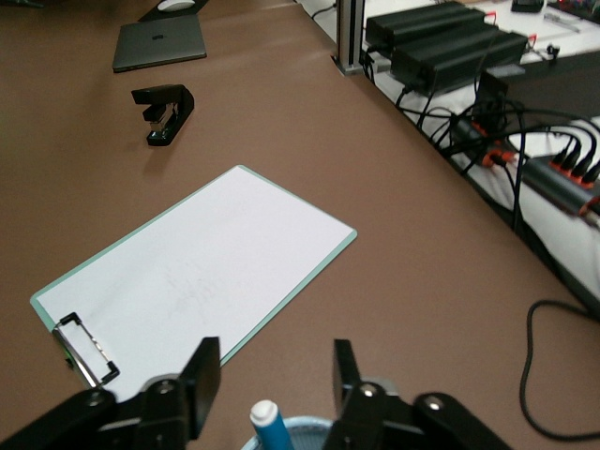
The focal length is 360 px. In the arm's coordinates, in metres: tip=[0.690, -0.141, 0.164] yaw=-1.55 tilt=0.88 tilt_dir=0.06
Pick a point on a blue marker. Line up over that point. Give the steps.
Blue marker: at (273, 428)
Going straight down, the gripper lands at: (299, 448)
Offset right in the image ≈ -0.002 m
Offset up in the image ≈ -0.028 m (measured in the arm's xy plane; from this camera angle, the point appears above the landing spot)
Image right, in the arm's axes = (cos(yaw), sin(yaw)) = (cos(-1.55), sin(-1.55)) = (0.021, -1.000)
Image up, in the arm's axes = (-sin(yaw), cos(yaw)) = (1.000, 0.021)
Move = offset right × image right + offset up × image up = -0.002 × (0.021, -1.000) + (-0.028) × (1.000, 0.021) = (-0.028, 0.001) m
Goal = tip + move = (0.690, -0.141) + (-0.028, 0.001) = (0.662, -0.140) m
Distance to move = √((-0.028)² + 0.001²) = 0.028 m
Lined up already (within 0.02 m)? 0.028 ≥ 0.02, so no
